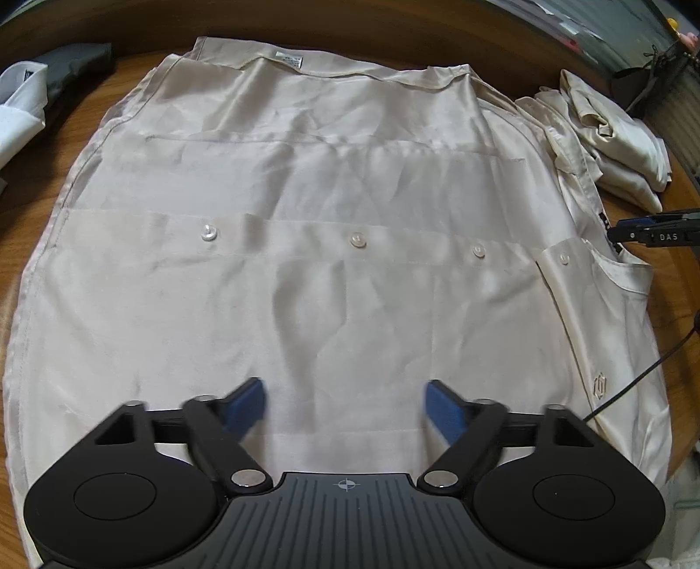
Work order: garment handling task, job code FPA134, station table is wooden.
Operator: Compute the depth of the spot at (574,138) in camera coordinates. Answer in centimetres. No need to be exact.
Robot: 30
Operator: Depth estimate for the cream button-up shirt seen at (306,219), please. Answer in centimetres. No need to be exact.
Robot: 20
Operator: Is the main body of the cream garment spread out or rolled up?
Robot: Spread out
Operator: So how much further back is the spot at (346,122) than the spot at (127,313), then? Answer in centimetres. No need to be exact.
Robot: 8
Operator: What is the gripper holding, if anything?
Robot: The gripper isn't holding anything.
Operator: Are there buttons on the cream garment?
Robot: Yes, there are buttons on the cream garment.
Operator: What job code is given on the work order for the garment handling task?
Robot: The job code is FPA134.
